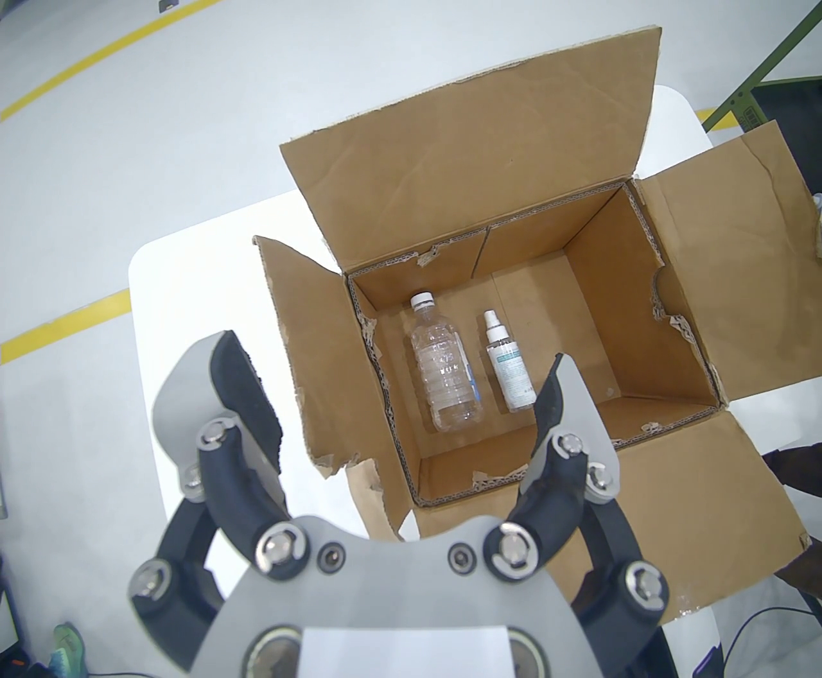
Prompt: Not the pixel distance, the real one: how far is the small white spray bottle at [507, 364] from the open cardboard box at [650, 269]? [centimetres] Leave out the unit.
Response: 18.1

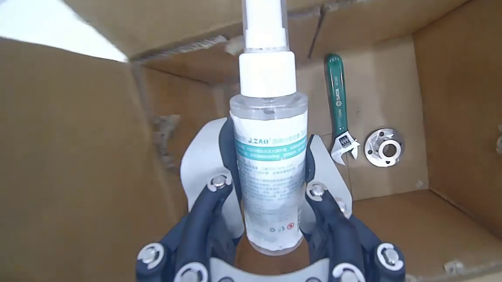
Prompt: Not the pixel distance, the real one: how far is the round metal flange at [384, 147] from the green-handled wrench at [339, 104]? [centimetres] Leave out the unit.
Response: 8.8

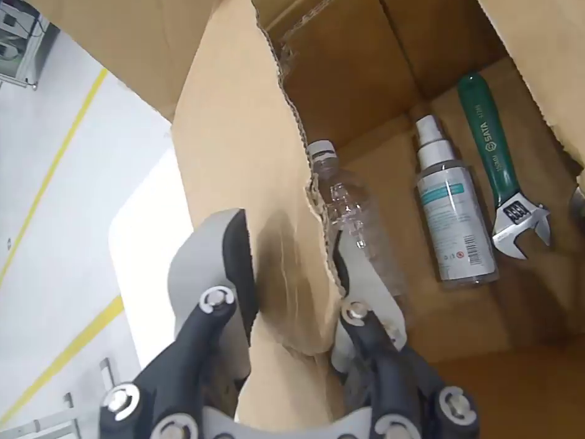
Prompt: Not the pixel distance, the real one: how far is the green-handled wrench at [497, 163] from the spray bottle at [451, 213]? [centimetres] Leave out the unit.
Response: 5.3

